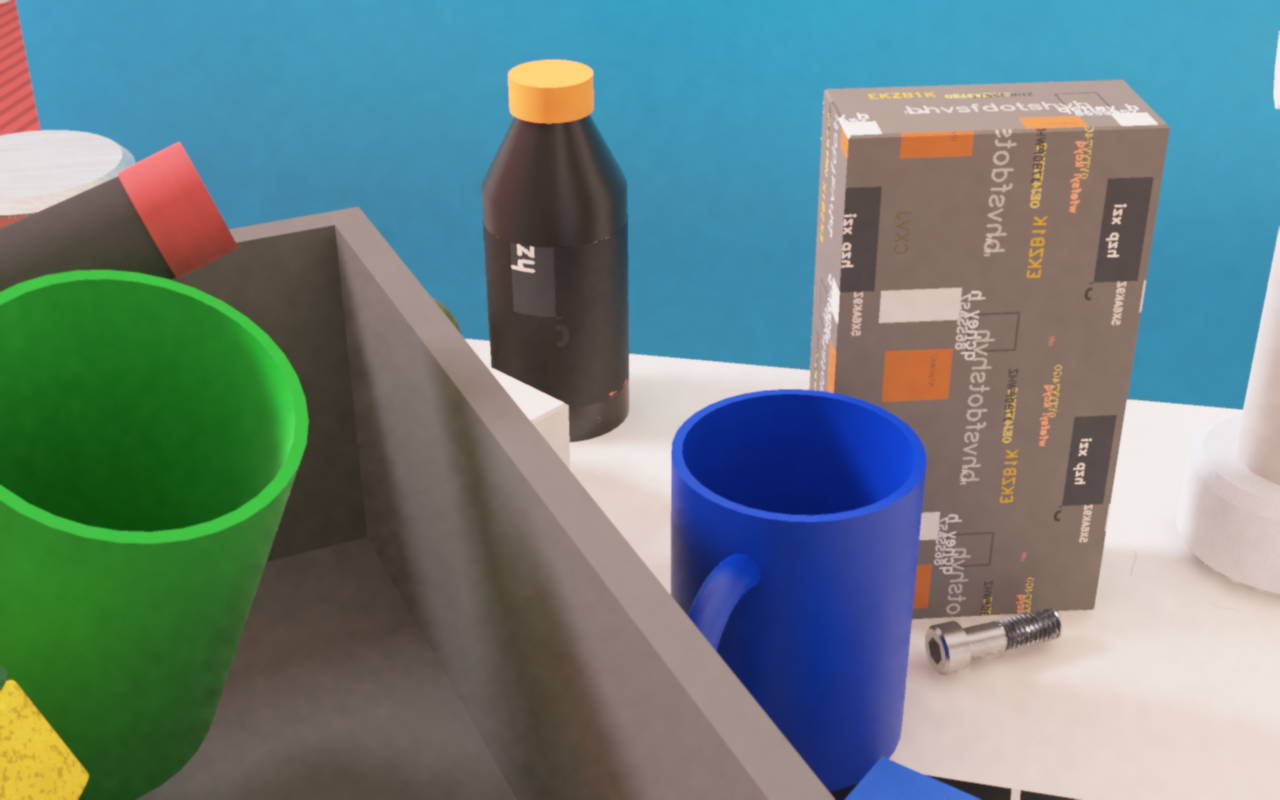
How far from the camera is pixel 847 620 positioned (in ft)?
1.462

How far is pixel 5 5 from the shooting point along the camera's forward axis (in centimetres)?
329.7

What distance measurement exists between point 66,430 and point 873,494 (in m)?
0.222

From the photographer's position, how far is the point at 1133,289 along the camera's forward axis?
49.0cm

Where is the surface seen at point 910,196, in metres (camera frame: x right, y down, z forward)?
(0.075, -0.057, 0.470)

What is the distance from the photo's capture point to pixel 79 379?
0.412m

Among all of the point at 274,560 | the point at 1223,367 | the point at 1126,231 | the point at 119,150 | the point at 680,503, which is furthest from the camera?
the point at 1223,367

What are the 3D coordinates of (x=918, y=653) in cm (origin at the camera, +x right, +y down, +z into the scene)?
(8.7, 8.0, 52.9)

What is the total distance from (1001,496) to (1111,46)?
12.40 inches

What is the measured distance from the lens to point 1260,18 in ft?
2.413

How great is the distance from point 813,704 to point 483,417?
122 mm

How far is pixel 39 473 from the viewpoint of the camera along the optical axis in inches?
17.02

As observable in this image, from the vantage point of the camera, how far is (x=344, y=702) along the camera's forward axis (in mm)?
505

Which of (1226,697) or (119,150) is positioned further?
(119,150)

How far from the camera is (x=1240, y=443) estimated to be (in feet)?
1.840

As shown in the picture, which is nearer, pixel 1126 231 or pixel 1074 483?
pixel 1126 231

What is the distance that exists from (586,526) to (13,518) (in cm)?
12.0
